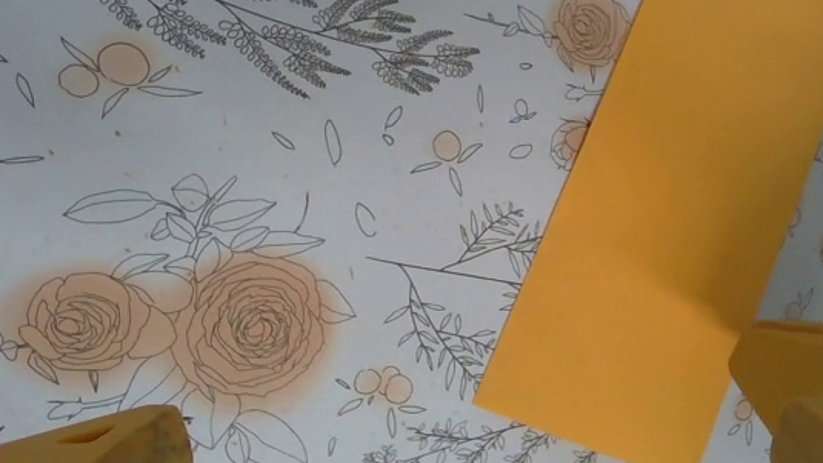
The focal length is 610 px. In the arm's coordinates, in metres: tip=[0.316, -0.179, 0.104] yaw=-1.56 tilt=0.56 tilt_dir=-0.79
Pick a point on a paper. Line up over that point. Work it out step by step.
Paper: at (649, 271)
Spot straight below the gripper: (349, 306)
Gap right in the picture: about 0.111 m
Gap up in the picture: about 0.001 m
Picture right, in the arm's axes = (cos(yaw), sin(yaw)) = (cos(-1.56), sin(-1.56)) = (0.011, -1.000)
Picture up, in the arm's axes = (-sin(yaw), cos(yaw)) = (1.000, 0.011)
Move = gap right * picture right + gap up * picture up = 0.111 * (0.011, -1.000) + 0.001 * (1.000, 0.011) = (0.002, -0.111) m
Goal = tip + move = (0.316, -0.179) + (0.002, -0.111) = (0.318, -0.290) m
Length of the move = sqrt(0.002^2 + (-0.111)^2) = 0.111 m
Lined up before moving (within 0.02 m)? 0.111 >= 0.02, so no
